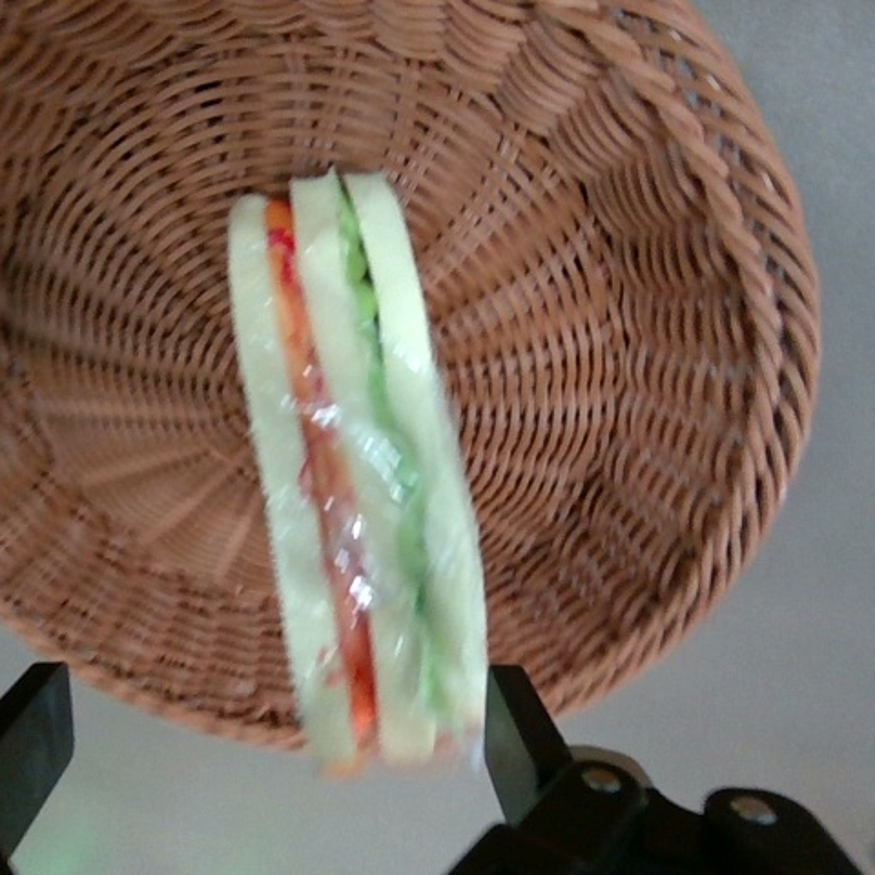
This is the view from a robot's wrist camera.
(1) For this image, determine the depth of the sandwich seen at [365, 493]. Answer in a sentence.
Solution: The estimated depth of the sandwich seen at [365, 493] from the camera is 0.174 m.
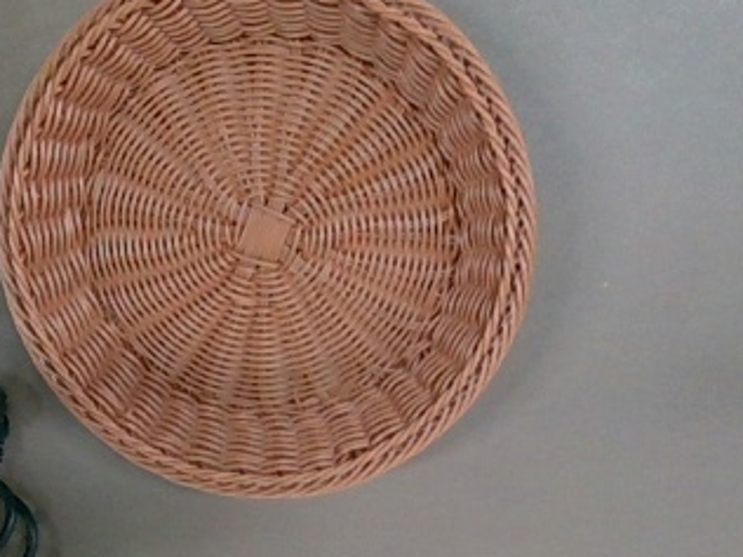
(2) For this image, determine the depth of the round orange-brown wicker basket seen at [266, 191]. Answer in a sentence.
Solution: The estimated depth of the round orange-brown wicker basket seen at [266, 191] from the camera is 0.520 m.
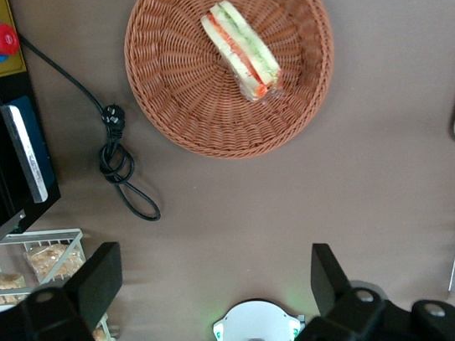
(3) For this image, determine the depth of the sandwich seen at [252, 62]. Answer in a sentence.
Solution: The estimated depth of the sandwich seen at [252, 62] from the camera is 0.402 m.
